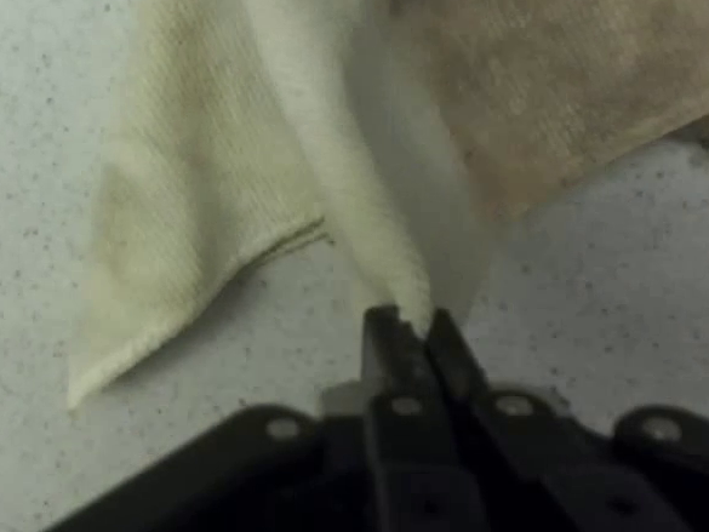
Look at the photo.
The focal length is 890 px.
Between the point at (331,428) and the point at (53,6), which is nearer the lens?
point at (331,428)
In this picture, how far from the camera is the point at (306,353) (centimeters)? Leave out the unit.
27.0
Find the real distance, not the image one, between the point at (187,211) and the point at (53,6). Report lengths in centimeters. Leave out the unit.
6.6
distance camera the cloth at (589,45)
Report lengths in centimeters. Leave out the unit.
24.6
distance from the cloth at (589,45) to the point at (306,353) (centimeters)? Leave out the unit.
11.7
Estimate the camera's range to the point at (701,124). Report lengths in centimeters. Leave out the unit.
26.5
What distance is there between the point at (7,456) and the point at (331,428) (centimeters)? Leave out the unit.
17.5
